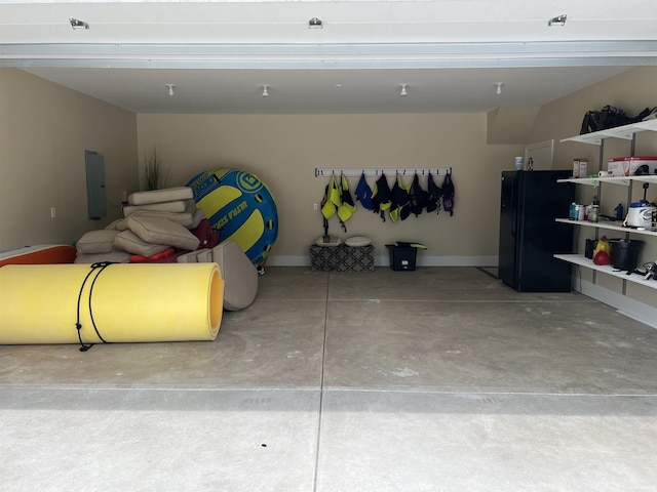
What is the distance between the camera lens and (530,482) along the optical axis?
2053 mm

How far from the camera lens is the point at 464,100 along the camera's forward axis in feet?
20.3

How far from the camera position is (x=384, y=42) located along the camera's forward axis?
321 centimetres

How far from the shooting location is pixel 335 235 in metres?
7.58

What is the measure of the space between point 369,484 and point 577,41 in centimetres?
308

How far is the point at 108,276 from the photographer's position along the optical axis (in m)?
3.76

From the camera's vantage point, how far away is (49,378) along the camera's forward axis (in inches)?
123

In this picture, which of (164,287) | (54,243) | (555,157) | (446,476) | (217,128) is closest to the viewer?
(446,476)

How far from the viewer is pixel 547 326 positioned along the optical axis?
14.0 feet

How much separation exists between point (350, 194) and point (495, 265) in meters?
2.60

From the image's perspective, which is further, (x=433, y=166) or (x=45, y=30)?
(x=433, y=166)

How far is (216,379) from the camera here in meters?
3.12

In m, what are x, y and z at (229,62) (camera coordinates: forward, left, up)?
(3.42, 0.72, 1.34)

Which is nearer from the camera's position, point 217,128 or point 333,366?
point 333,366

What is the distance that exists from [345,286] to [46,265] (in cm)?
338

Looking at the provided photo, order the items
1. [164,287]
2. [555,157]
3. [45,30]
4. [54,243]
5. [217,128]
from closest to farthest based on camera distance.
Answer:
[45,30] < [164,287] < [54,243] < [555,157] < [217,128]

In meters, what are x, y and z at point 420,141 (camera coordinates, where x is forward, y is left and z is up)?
(7.36, -1.44, 1.64)

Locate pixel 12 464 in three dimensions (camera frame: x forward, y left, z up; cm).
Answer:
(219, 148, -103)

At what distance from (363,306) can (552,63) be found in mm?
2851

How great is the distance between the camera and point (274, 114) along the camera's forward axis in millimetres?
7262

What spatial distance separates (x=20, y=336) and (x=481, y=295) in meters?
4.58

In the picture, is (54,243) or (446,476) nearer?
(446,476)

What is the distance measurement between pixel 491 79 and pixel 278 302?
329 centimetres
